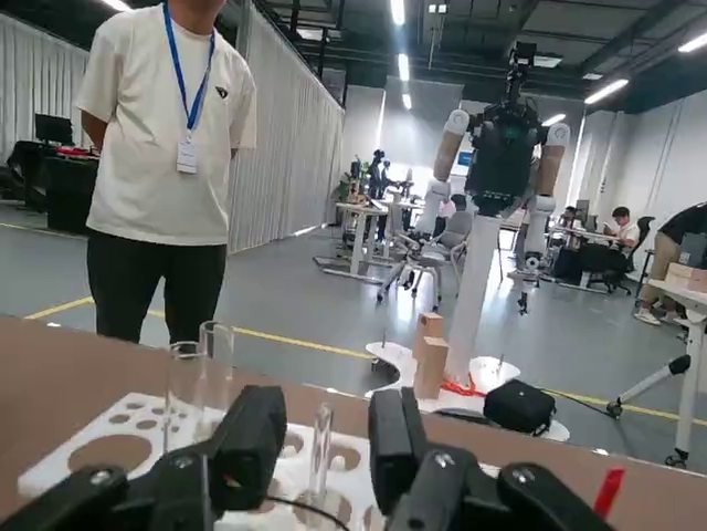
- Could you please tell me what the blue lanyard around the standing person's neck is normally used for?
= It is normally used to carry a badge or ID card around the neck.
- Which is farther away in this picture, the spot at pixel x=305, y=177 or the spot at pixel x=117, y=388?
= spot at pixel x=305, y=177
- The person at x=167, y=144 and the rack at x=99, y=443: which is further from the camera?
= person
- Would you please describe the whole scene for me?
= Two black gripper jaws reach over a brown table, where clear glass tubes stand in and around a white rack with round holes. Beyond the table, a person in a pale T-shirt stands near a two-armed robot on a white base. The large room behind them has a grey floor with yellow lines, white curtains, desks and a few more people.
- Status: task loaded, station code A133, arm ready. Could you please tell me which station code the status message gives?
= Station code A133
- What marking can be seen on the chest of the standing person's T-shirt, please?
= A small dark logo
